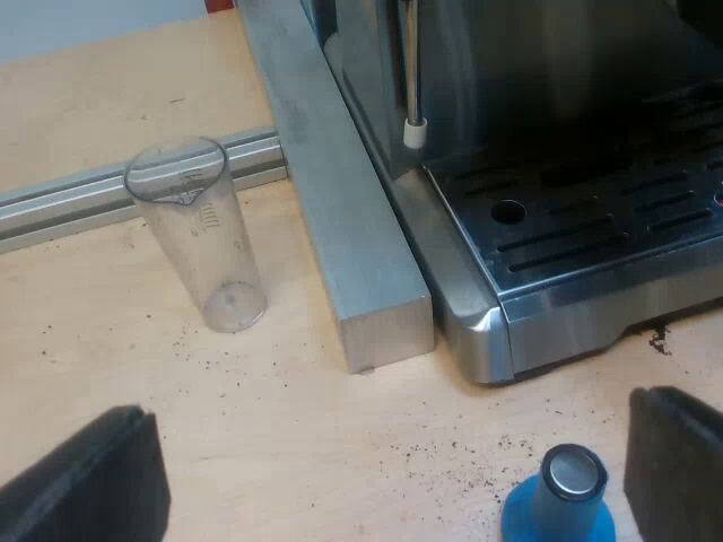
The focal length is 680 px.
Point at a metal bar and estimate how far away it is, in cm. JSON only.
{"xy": [339, 215], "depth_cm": 40.5}
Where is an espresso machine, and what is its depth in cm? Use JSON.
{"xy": [588, 226], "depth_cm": 37.3}
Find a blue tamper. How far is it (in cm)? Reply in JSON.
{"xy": [562, 503], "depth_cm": 26.7}
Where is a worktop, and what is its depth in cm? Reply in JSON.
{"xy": [282, 452], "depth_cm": 36.7}
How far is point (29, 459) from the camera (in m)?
0.380
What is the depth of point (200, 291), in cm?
38.9
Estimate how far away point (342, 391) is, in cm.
38.8
